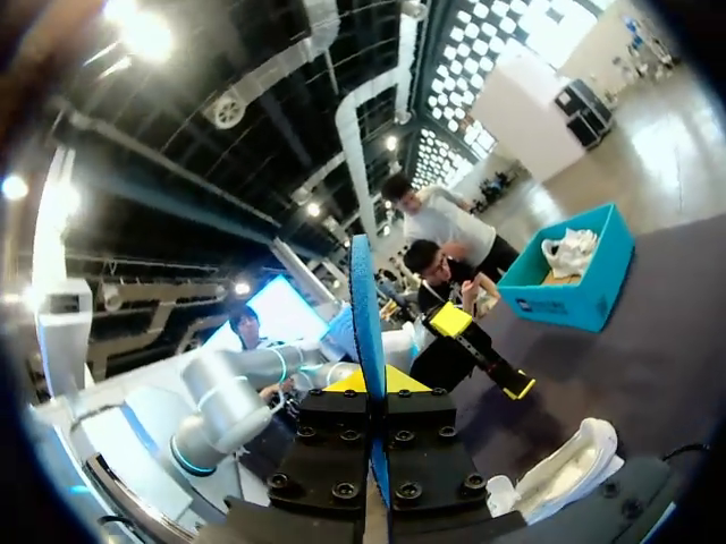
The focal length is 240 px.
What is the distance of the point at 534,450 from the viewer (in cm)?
27.4

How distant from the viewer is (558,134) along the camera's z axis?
3.320 metres

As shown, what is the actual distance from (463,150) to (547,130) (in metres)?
3.285

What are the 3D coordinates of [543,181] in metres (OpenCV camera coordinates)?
(4.064, -2.388, 4.505)

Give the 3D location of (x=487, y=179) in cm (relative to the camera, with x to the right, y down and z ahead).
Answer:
(341.9, -313.5, 654.3)

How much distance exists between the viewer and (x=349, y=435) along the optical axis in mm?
69

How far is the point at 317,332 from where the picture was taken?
6.153 ft

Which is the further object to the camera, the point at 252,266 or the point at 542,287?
the point at 252,266

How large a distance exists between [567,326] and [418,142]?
329.77 inches

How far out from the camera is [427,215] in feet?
4.843

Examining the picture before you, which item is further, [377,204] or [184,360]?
[377,204]

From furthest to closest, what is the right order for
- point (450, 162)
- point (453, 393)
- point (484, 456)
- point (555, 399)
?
point (450, 162) → point (453, 393) → point (484, 456) → point (555, 399)

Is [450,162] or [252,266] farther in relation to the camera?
[450,162]

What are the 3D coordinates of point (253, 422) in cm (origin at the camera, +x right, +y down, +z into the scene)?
(-21.0, 24.1, 30.6)

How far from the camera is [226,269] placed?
5.681 metres

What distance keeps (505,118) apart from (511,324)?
5.873 m

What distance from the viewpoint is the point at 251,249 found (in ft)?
20.200

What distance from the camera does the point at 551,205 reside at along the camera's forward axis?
126.89 inches

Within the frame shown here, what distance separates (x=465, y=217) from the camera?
1481mm

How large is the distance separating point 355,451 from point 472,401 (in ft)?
2.067

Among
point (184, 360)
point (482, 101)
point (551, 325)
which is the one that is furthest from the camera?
point (482, 101)

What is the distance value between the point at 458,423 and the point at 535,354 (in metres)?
0.270

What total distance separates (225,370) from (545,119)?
19.896 feet
